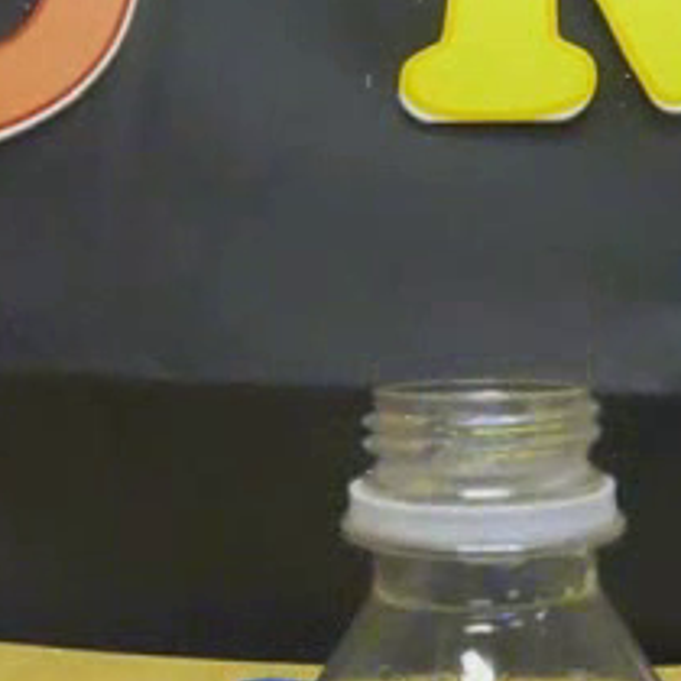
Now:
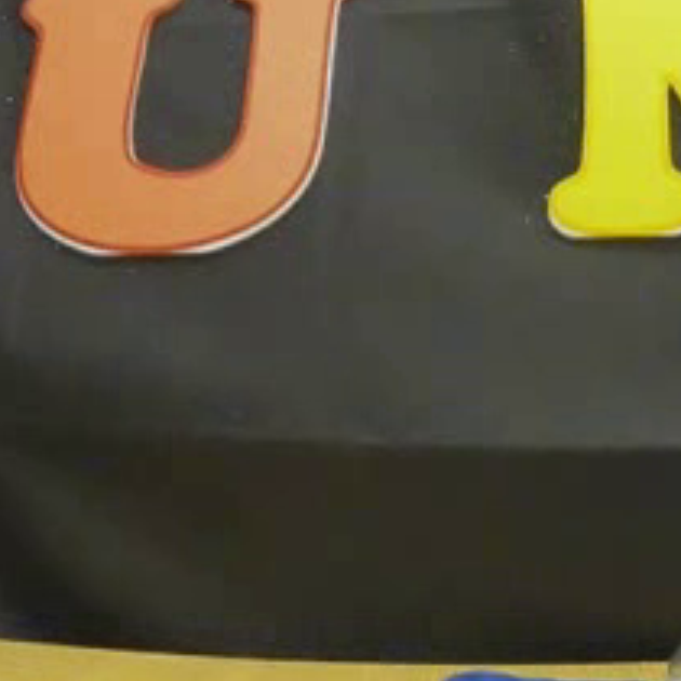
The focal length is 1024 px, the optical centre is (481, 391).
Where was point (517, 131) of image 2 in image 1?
out of view
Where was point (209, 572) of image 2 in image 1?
out of view
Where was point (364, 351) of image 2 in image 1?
[160, 263]
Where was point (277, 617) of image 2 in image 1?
[57, 598]
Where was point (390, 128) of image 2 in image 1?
out of view
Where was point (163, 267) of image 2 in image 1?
out of view
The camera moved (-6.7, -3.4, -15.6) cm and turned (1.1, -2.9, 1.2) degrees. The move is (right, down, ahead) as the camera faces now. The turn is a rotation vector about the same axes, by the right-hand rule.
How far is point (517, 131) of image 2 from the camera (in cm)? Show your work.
In image 1: out of view, so can't triangulate
Depth by eye: about 68.6 cm
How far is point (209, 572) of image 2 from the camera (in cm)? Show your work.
In image 1: out of view, so can't triangulate
Depth by eye: about 71.3 cm
